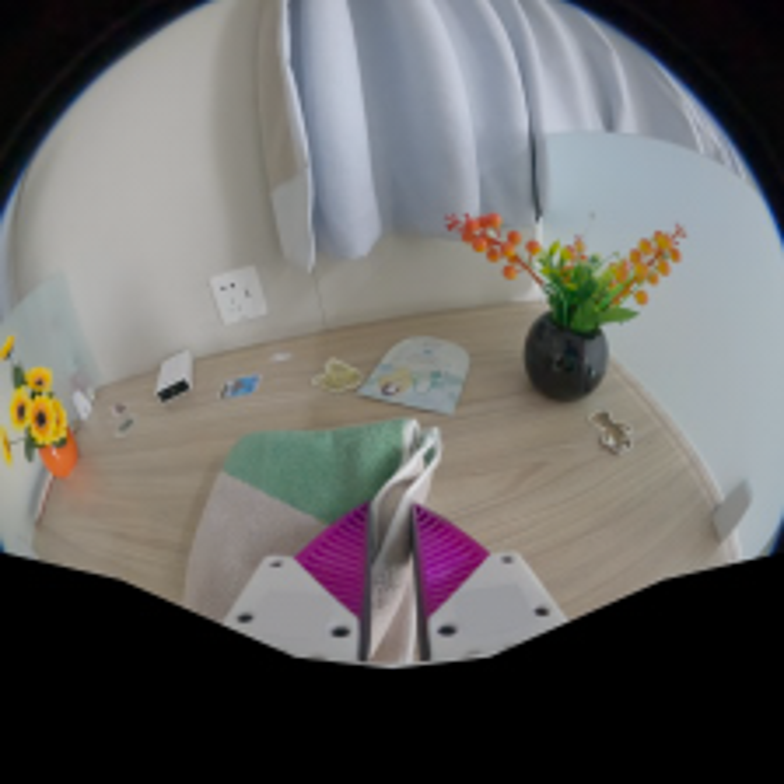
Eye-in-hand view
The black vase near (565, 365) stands 0.08 m high.
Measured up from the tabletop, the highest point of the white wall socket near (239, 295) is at 0.13 m.
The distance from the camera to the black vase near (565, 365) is 0.28 m.
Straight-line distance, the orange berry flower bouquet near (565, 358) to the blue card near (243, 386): 0.41 m.
